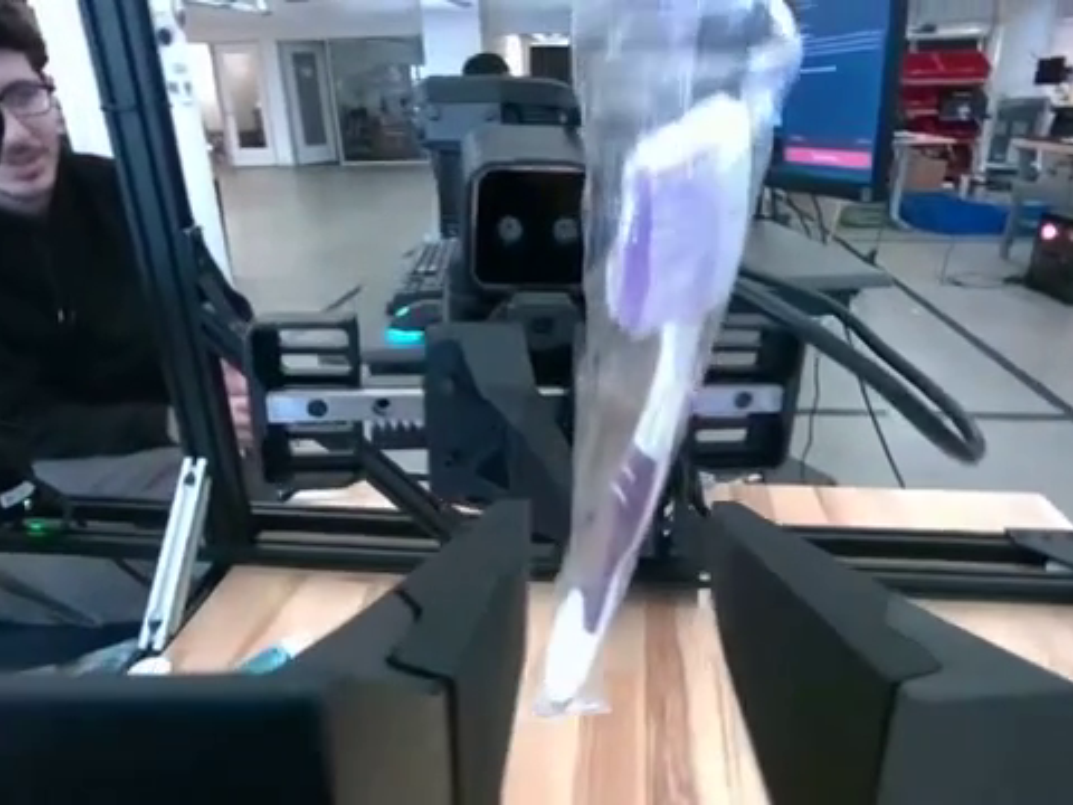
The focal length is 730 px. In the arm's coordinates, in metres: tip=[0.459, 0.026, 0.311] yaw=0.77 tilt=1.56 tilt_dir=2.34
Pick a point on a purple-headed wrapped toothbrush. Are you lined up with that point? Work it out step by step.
Purple-headed wrapped toothbrush: at (651, 336)
Going straight down, the gripper lands at: (620, 526)
Offset right in the image: about 0.004 m
Offset up in the image: about 0.000 m
Image right, in the arm's axes = (cos(yaw), sin(yaw)) = (cos(0.77), sin(0.77)) = (0.718, 0.696)
Image up, in the arm's axes = (-sin(yaw), cos(yaw)) = (-0.696, 0.718)
Move = offset right * image right + offset up * image up = 0.004 * (0.718, 0.696) + 0.000 * (-0.696, 0.718) = (0.003, 0.003) m
Target = tip + move = (0.459, 0.026) + (0.003, 0.003) = (0.462, 0.029) m
Length of the move = sqrt(0.003^2 + 0.003^2) = 0.004 m
Lined up (within 0.02 m)? 0.004 < 0.02, so yes
